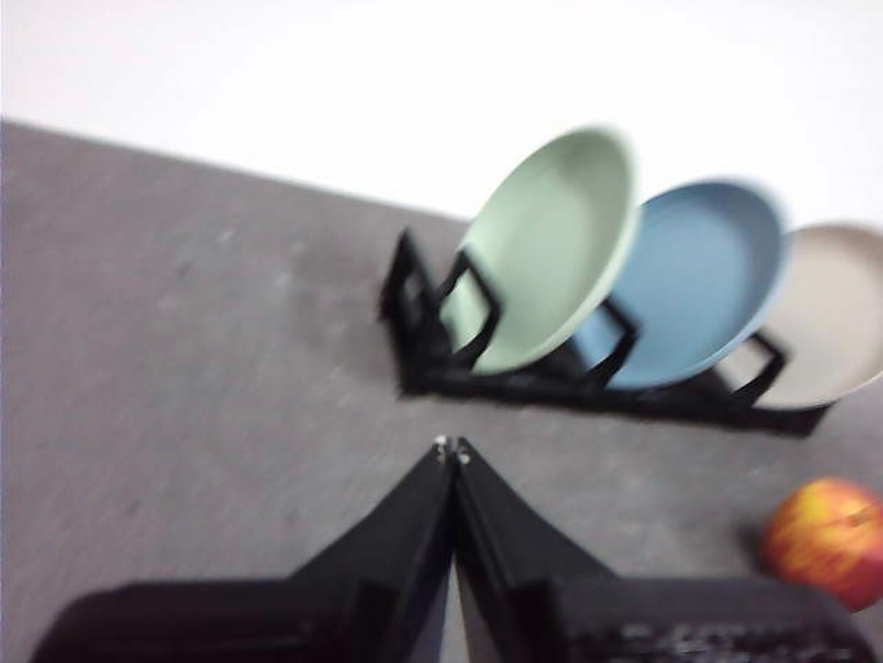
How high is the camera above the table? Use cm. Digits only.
24.2
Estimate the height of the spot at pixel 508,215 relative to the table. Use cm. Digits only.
10.0
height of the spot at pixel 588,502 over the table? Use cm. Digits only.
0.0
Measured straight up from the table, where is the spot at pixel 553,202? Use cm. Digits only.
12.8
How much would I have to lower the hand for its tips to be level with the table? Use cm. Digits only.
16.0
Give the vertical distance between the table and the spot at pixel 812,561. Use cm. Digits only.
3.1
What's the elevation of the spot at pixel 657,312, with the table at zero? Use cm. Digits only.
7.2
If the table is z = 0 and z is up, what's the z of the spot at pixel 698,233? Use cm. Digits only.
13.4
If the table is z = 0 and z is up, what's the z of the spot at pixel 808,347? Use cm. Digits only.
7.3
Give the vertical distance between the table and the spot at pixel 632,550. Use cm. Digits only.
0.0
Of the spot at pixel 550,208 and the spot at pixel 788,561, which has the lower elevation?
spot at pixel 788,561
